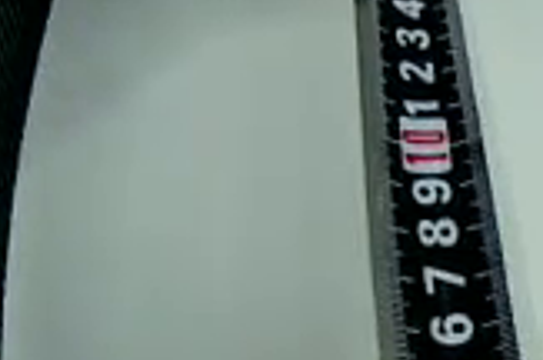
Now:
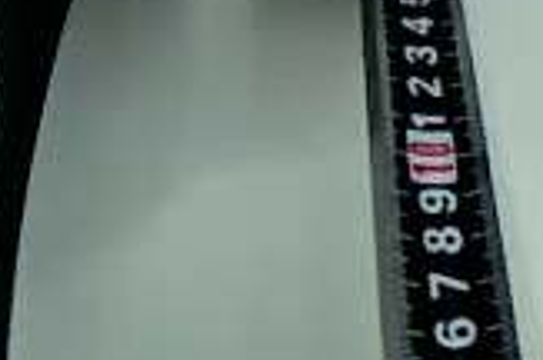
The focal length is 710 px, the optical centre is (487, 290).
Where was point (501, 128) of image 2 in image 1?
[483, 13]
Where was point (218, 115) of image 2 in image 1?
[217, 13]
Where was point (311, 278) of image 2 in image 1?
[302, 150]
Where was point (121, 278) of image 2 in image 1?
[122, 162]
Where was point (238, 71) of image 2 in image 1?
out of view
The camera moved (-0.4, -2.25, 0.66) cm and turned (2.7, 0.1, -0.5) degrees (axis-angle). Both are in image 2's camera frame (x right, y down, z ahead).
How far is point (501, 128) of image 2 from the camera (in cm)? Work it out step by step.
In image 1: (483, 13)
Lens distortion: too large to triangulate
Depth ≈ 16.1 cm
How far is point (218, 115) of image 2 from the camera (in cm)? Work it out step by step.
In image 1: (217, 13)
Lens distortion: too large to triangulate
Depth ≈ 16.8 cm
